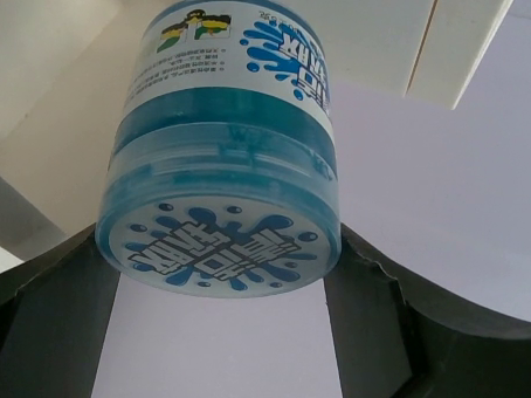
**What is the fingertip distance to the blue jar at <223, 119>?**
54 millimetres.

